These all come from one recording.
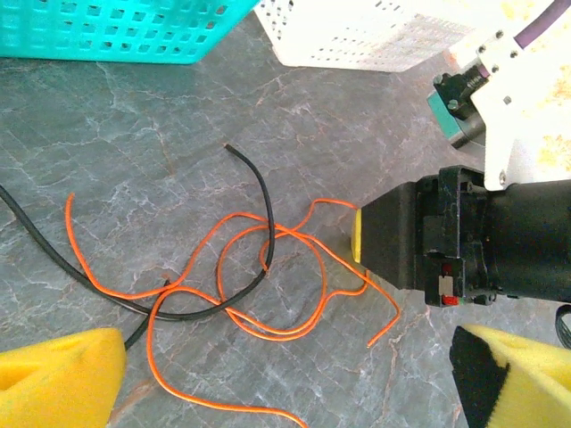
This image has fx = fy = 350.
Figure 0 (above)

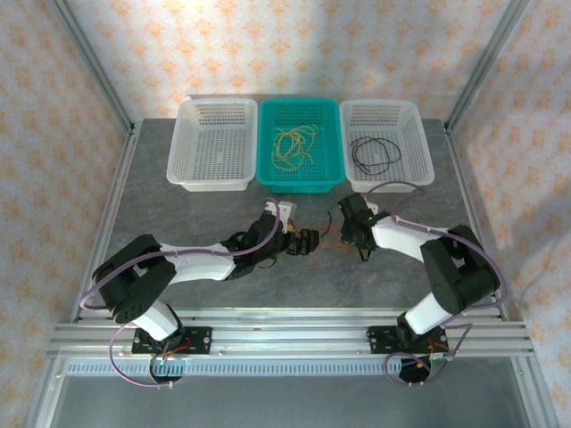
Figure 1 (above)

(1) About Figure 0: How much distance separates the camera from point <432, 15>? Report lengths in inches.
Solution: About 10 inches
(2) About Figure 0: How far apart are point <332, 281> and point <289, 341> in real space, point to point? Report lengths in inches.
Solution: About 2 inches
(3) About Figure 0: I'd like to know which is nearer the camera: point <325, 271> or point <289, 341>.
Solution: Point <289, 341>
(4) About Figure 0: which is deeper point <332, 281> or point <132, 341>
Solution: Point <332, 281>
